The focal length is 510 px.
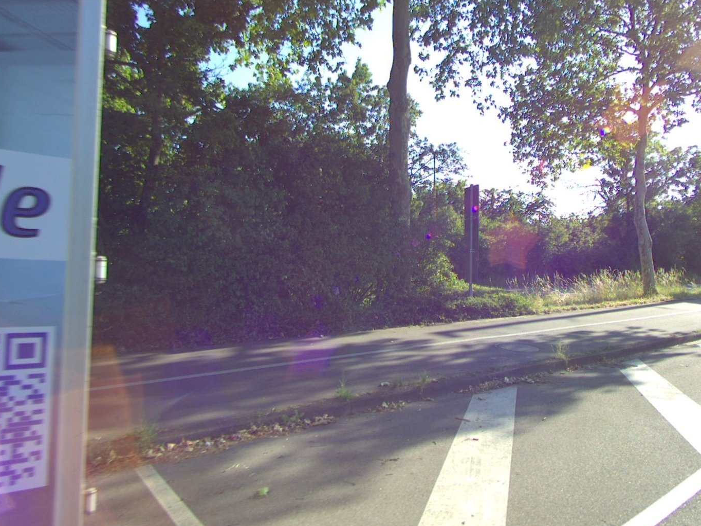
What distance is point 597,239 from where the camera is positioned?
4398 centimetres

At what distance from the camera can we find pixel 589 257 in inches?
1534

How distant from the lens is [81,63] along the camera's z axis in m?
1.87

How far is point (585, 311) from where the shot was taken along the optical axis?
13.3 m

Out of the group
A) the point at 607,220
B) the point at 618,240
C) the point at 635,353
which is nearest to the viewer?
the point at 635,353

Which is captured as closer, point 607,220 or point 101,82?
point 101,82

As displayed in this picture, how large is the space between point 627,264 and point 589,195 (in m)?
7.87

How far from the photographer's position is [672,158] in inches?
1433

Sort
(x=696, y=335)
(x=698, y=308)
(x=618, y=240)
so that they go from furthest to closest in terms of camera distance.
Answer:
(x=618, y=240) > (x=698, y=308) > (x=696, y=335)

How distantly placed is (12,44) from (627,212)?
4313cm

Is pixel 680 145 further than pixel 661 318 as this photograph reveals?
Yes

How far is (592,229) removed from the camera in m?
45.9

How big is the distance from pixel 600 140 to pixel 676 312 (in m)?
6.53

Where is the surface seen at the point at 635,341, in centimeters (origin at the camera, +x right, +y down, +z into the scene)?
(517, 137, 903)

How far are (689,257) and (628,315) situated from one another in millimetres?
48957

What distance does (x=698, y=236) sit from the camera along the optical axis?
5035 cm

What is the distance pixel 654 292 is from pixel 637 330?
9547 mm

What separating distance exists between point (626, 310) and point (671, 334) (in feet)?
13.8

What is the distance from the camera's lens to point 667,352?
8737 mm

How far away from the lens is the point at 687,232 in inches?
1663

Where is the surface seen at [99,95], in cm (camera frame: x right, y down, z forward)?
(-102, -66, 213)

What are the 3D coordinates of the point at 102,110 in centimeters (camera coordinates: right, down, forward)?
(-100, -59, 209)

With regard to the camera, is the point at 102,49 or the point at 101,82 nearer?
the point at 102,49
